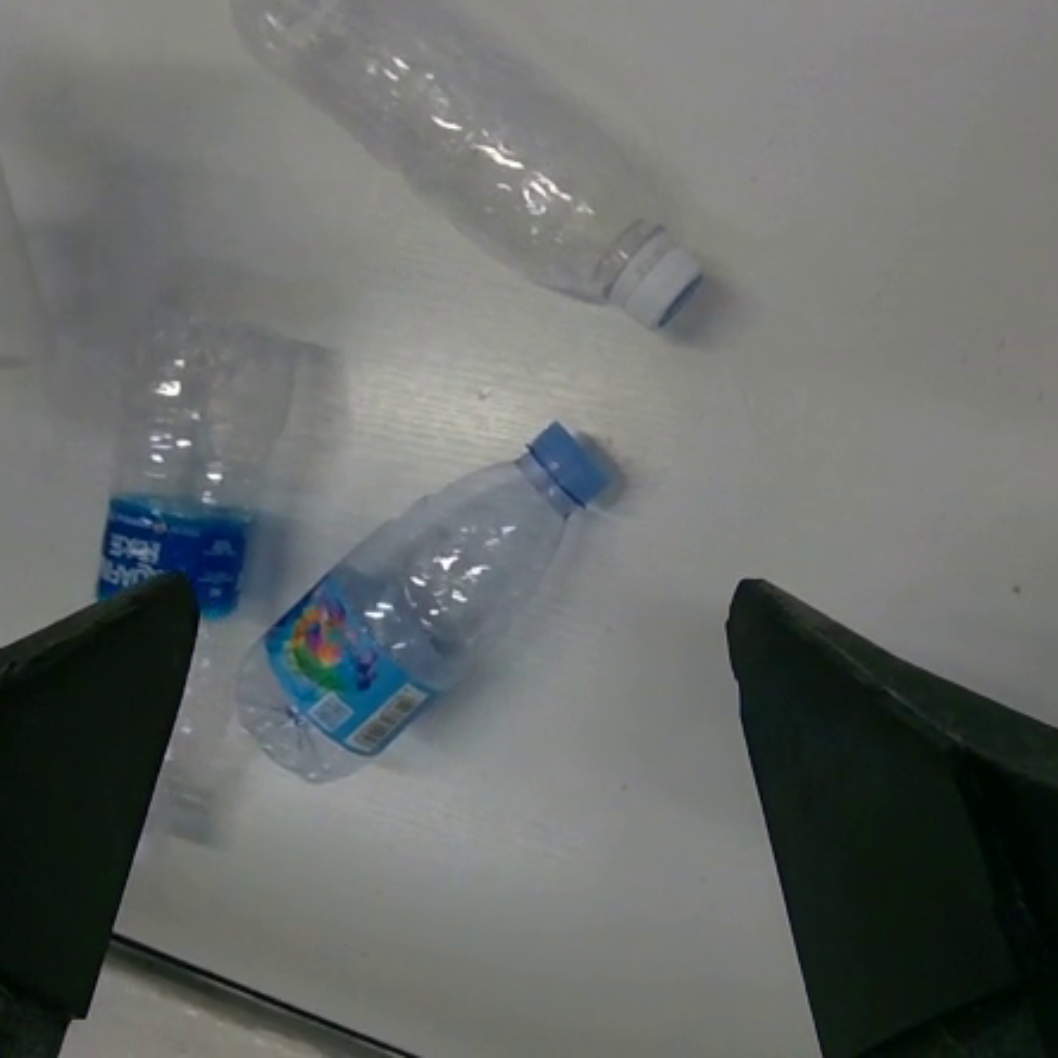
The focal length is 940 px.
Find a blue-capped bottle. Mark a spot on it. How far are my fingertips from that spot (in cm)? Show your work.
Where the fingertips would meet: pixel (456, 599), depth ≈ 14.9 cm
Blue-capped bottle: pixel (384, 635), depth ≈ 32.9 cm
Forward = object depth − fingertip depth = 32.9 − 14.9 = 18.0 cm
Right of the fingertips ≈ -3.2 cm
Down from the fingertips ≈ 3.6 cm
Straight-line distance = √(forward² + right² + down²) = √(18.0² + (-3.2)² + 3.6²) = 18.6 cm
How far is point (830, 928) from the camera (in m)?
0.10
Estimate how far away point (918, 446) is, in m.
0.34
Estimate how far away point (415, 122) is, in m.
0.37
